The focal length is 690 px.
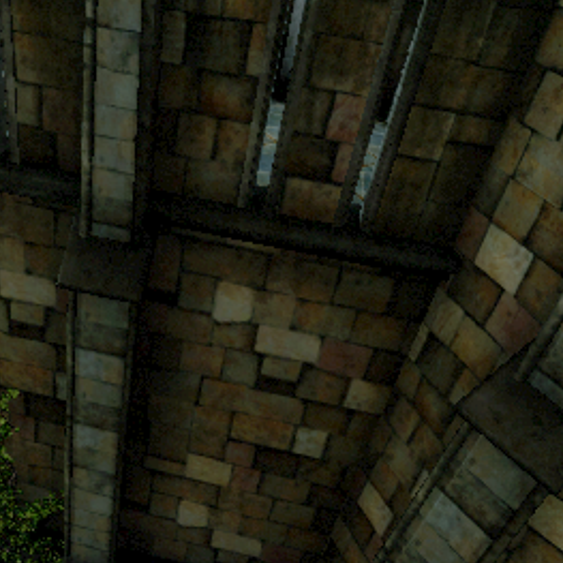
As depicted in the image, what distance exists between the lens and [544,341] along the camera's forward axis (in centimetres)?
580

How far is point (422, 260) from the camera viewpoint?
23.0 feet

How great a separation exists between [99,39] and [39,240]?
248 centimetres

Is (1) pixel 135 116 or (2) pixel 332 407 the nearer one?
(1) pixel 135 116

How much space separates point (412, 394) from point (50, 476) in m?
5.10

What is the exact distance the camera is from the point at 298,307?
7543 millimetres

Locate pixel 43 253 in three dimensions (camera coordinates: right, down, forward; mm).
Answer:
(-2691, -295, 7457)

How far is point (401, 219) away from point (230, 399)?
2.93 m

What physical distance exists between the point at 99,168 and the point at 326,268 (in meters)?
2.52

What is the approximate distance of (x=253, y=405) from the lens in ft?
27.0

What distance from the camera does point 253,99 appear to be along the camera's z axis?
648 cm

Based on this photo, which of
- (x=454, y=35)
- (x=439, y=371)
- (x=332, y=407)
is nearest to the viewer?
(x=454, y=35)

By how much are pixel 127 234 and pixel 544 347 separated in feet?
12.9

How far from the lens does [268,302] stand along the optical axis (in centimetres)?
754

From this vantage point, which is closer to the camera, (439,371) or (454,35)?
(454,35)

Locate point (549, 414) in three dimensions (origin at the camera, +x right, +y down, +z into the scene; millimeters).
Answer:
(2122, 1116, 5848)

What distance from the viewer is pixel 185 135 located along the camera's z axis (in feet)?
22.0

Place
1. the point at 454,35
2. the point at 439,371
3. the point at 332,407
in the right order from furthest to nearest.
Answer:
the point at 332,407 > the point at 439,371 > the point at 454,35

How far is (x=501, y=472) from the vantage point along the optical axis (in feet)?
20.0

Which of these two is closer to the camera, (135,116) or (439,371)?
(135,116)

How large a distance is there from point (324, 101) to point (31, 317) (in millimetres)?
4159

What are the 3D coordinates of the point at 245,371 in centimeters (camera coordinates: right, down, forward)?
(-47, 108, 799)

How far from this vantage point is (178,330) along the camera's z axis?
307 inches
